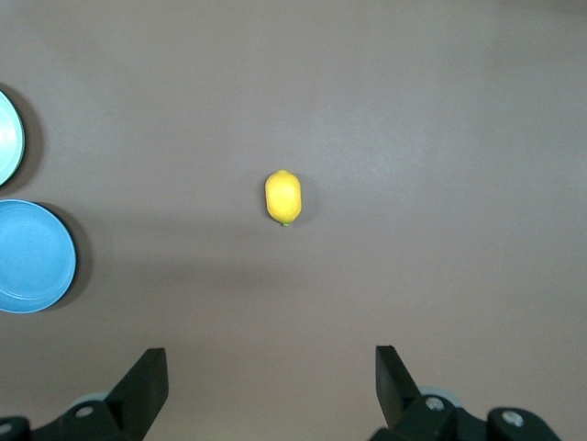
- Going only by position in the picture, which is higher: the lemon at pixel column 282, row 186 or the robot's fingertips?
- the lemon at pixel column 282, row 186
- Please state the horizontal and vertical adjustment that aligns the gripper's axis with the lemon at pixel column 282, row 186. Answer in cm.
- 0.7 centimetres to the left and 7.0 centimetres up
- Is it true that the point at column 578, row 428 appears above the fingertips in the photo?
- no
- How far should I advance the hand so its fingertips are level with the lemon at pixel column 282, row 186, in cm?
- 40.3 centimetres
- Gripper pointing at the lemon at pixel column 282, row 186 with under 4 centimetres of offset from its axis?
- no
